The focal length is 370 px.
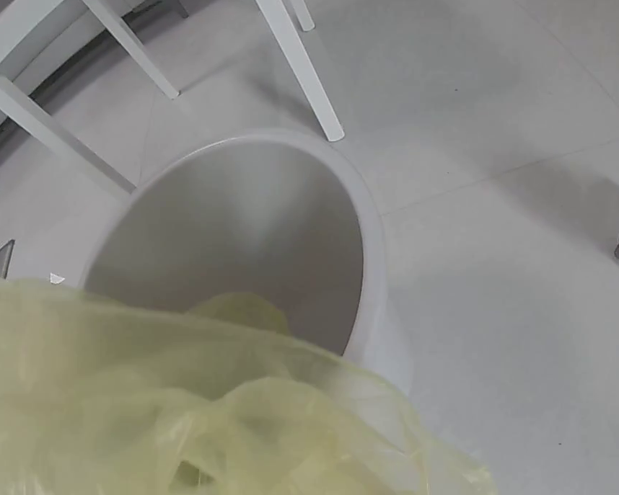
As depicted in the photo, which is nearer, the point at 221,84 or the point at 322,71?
the point at 322,71

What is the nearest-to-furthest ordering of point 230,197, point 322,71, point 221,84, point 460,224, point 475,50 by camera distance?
point 230,197
point 460,224
point 475,50
point 322,71
point 221,84

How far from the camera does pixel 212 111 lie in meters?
0.77

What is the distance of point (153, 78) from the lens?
0.82 m

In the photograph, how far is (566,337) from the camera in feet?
1.01

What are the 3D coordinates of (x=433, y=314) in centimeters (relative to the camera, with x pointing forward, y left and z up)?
(38.1, -13.2, -7.0)

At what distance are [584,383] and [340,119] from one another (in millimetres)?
504

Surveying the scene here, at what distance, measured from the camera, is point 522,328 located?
33.2 centimetres

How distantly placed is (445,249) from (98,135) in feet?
3.21

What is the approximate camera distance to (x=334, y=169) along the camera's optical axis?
0.21 meters

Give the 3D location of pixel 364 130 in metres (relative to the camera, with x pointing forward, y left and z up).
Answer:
(0.559, -0.078, 0.178)

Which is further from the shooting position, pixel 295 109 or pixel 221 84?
pixel 221 84

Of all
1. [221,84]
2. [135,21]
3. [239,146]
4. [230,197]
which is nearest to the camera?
[239,146]

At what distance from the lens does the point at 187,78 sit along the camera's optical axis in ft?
2.95

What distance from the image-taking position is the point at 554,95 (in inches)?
17.88

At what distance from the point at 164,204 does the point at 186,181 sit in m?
0.03

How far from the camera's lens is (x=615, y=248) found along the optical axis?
1.063 ft

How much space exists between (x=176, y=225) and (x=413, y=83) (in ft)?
1.46

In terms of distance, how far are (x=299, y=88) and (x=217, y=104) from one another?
19.1 cm

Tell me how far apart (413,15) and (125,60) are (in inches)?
38.81

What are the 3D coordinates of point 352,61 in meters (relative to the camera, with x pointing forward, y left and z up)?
(0.660, -0.066, 0.339)

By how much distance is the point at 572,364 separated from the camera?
293 mm

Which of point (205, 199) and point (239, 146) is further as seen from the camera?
point (205, 199)
